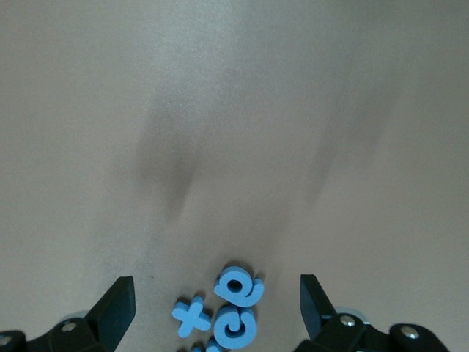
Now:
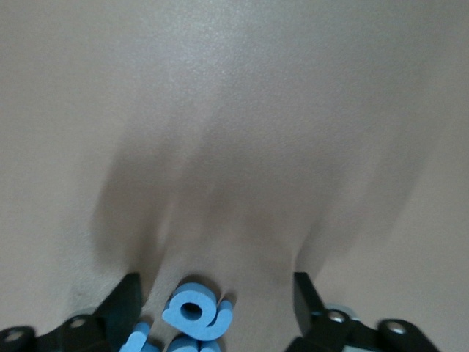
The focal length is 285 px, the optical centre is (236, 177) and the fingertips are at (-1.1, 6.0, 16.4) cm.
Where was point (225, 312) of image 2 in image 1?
[258, 285]
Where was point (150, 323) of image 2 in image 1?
[203, 296]
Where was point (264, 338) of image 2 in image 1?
[285, 305]
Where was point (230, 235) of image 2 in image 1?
[255, 222]
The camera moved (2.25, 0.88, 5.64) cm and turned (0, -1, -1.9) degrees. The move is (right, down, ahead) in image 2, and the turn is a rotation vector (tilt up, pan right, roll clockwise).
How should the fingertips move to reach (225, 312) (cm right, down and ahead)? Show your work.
In image 1: (258, 285)
Lens distortion: small
Without the rotation = (258, 285) rotated by (0, 1, 1.9) degrees = (259, 286)
Parallax in x = 259 - 225 = 34 px
Pixels from centre = 259 - 236 = 23 px
Depth = (focal length * move right - pixels from centre * move ahead) / parallax = (285 * 2.25 - 23 * 5.64) / 34 = (641.25 - 129.72) / 34 = 511.53 / 34 = 15.0 cm
Right of the camera = (x - centre x) * depth / focal length = (225 - 236) * 15.0 / 285 = -0.6 cm
Down from the camera = (y - centre y) * depth / focal length = (312 - 177) * 15.0 / 285 = 7.1 cm
Offset = (right, down, depth) - fingertips = (-0.6, 7.1, 15.0) - (-1.1, 6.0, 16.4) = (0.5, 1.1, -1.4) cm
If I closed now, would that point be between the fingertips? maybe
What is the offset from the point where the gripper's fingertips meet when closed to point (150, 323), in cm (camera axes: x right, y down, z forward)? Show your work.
In image 1: (203, 296)
Lens distortion: small
Without the rotation = (203, 296) rotated by (0, 1, 1.9) degrees = (204, 295)
Parallax in x = 204 - 150 = 54 px
Pixels from centre = 204 - 236 = -32 px
Depth = (focal length * move right - pixels from centre * move ahead) / parallax = (285 * 2.25 - (-32) * 5.64) / 54 = (641.25 - (-180.48)) / 54 = 821.73 / 54 = 15.2 cm
Right of the camera = (x - centre x) * depth / focal length = (150 - 236) * 15.2 / 285 = -4.6 cm
Down from the camera = (y - centre y) * depth / focal length = (323 - 177) * 15.2 / 285 = 7.8 cm
Offset = (right, down, depth) - fingertips = (-4.6, 7.8, 15.2) - (-1.1, 6.0, 16.4) = (-3.5, 1.8, -1.2) cm
If I closed now, would that point be between the fingertips? maybe
